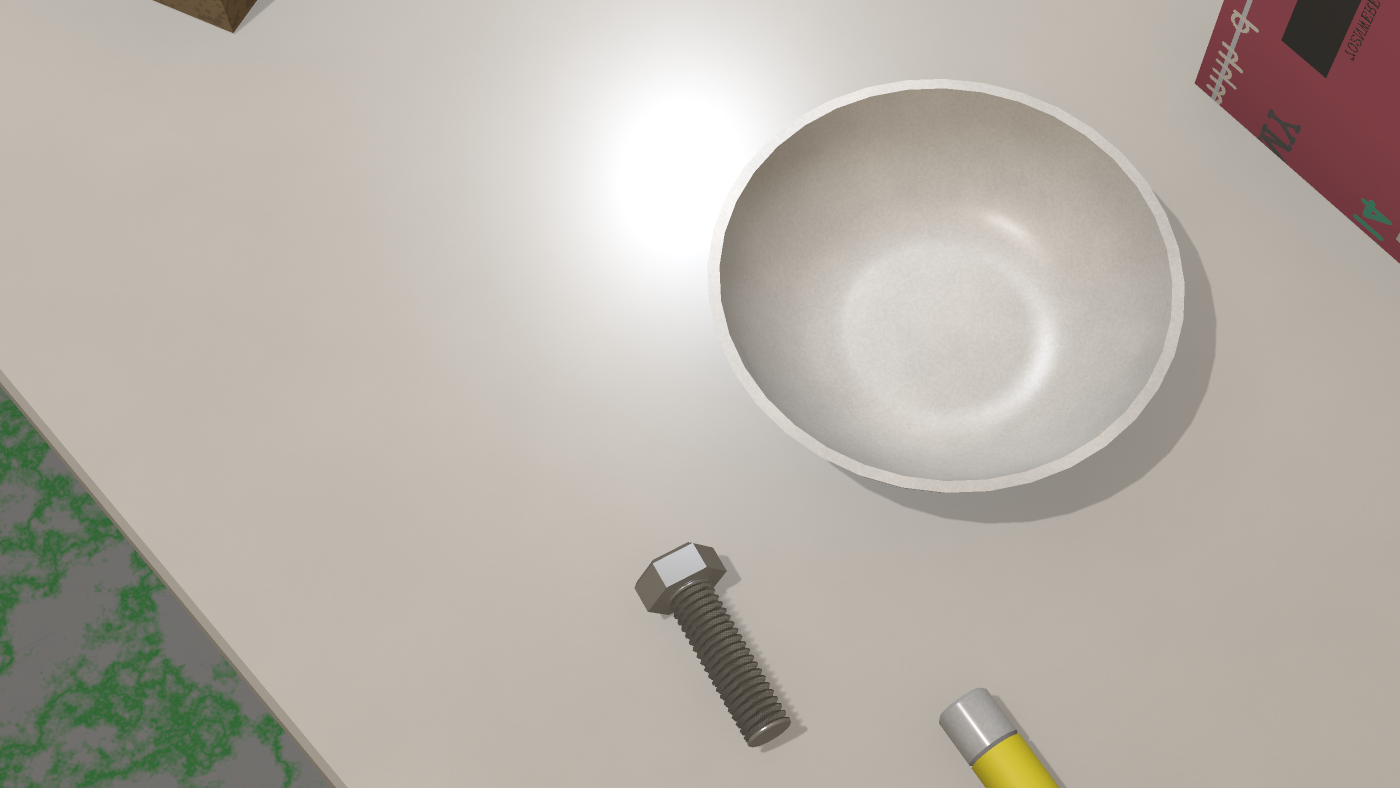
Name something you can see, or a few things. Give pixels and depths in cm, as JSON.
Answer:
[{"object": "bolt", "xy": [713, 636], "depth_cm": 46.6}]

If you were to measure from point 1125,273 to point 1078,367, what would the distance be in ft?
0.088

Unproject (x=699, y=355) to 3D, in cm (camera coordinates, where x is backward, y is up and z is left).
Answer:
(-51.6, 1.0, 0.0)

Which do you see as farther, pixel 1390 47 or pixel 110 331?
pixel 110 331

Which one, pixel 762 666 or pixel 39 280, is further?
pixel 39 280

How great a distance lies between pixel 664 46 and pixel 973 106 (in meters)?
0.095

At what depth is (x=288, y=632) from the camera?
483 millimetres

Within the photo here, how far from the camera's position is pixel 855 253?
0.524 meters

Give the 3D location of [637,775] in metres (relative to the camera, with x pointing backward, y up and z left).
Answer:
(-0.466, -0.090, 0.015)

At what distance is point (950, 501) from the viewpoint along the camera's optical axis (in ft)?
1.628

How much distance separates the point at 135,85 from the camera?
0.557 meters

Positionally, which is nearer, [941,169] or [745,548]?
[745,548]

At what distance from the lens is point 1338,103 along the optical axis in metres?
0.504

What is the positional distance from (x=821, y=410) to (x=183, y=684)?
0.868 m

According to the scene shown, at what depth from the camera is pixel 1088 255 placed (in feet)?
1.683

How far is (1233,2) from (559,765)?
259 millimetres

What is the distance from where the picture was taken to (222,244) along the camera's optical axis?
53.3 cm

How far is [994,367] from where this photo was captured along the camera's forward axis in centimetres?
50.8
